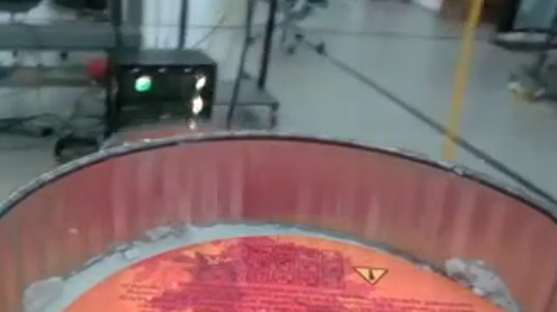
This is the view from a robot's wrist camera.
Prompt: Please report the distance between the lens and the spot at (11, 146). (Unit: meters) Format: JSON
Response: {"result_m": 2.42}

Prompt: Which is closer: the spot at (17, 129), the spot at (539, 80)? Format: JSON
Response: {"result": "spot at (17, 129)"}

Prompt: Next: the spot at (488, 168) or the spot at (11, 294), which is closer to the camera? Format: JSON
Response: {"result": "spot at (11, 294)"}

Prompt: Along the viewing direction, how far away is the spot at (26, 141) in meters? Format: JSON
Response: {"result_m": 2.49}

Prompt: Tell me how far it is between the spot at (539, 80) and the spot at (26, 141). (Unit: meters) Format: JSON
Response: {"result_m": 3.60}

